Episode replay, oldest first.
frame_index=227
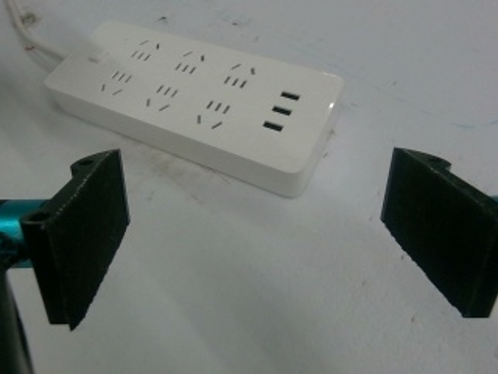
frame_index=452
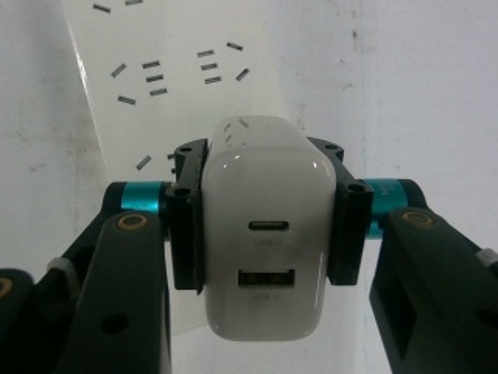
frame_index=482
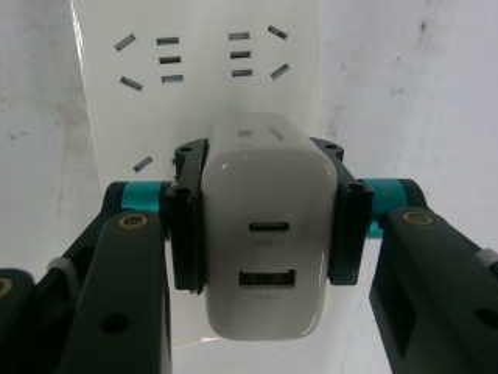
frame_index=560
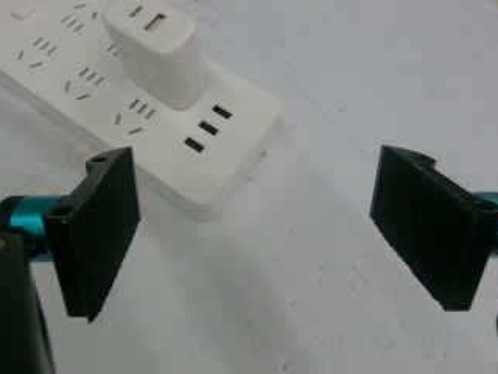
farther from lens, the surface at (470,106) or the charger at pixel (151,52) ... the surface at (470,106)
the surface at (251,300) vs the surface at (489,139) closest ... the surface at (251,300)
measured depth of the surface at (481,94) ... 26.8 centimeters
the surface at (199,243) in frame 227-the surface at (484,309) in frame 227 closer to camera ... the surface at (484,309) in frame 227
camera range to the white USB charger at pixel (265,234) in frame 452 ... 8.3 centimeters
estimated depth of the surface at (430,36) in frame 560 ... 28.7 centimeters
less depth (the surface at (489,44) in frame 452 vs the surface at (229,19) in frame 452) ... the surface at (229,19) in frame 452
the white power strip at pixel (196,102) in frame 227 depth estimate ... 22.9 centimeters
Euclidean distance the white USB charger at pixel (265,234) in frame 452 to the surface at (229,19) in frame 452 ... 11.7 centimeters
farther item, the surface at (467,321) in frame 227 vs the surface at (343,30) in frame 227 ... the surface at (343,30) in frame 227
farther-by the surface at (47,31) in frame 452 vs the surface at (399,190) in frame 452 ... 7.7 centimeters
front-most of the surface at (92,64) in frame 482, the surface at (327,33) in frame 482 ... the surface at (92,64) in frame 482
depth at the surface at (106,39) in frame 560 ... 21.9 centimeters
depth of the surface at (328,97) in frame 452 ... 19.9 centimeters
